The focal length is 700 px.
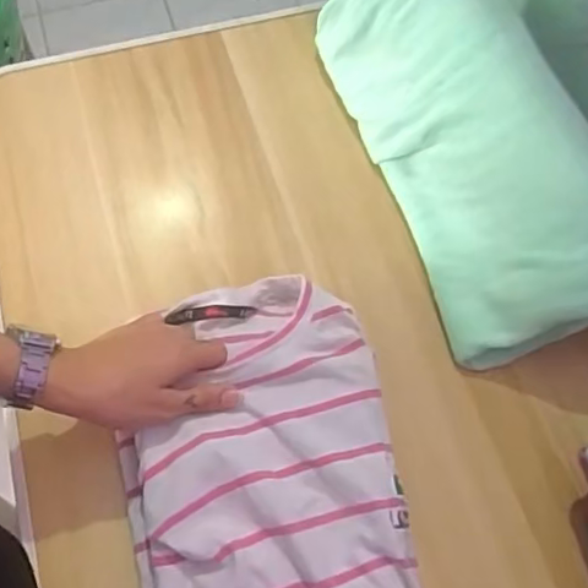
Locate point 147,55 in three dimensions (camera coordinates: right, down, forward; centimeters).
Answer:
(-12.9, -21.2, 59.4)

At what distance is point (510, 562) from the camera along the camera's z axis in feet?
1.665

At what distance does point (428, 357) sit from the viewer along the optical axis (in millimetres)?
536

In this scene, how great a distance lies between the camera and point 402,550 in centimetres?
44.5

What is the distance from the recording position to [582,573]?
19.67 inches

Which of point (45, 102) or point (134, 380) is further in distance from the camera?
point (45, 102)

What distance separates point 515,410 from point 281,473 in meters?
0.179

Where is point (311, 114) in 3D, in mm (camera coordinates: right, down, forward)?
(14, -153, 593)

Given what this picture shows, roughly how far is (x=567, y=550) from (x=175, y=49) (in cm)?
47.7

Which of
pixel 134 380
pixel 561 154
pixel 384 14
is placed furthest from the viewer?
pixel 384 14

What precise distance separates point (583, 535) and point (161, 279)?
1.070ft

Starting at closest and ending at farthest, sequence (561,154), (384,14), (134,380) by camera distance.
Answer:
1. (134,380)
2. (561,154)
3. (384,14)

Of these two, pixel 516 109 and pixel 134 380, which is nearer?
pixel 134 380

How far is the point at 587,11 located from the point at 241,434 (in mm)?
398

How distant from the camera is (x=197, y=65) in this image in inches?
23.45

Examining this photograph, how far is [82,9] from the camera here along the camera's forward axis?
156.1 cm

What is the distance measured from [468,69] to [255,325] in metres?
0.239

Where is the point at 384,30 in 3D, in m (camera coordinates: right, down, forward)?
(0.070, -0.209, 0.554)

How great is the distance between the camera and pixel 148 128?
573 millimetres

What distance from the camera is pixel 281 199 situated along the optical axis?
566mm

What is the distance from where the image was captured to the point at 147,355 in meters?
0.434

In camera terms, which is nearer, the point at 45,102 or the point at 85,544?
the point at 85,544

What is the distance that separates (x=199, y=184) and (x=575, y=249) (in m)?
0.272
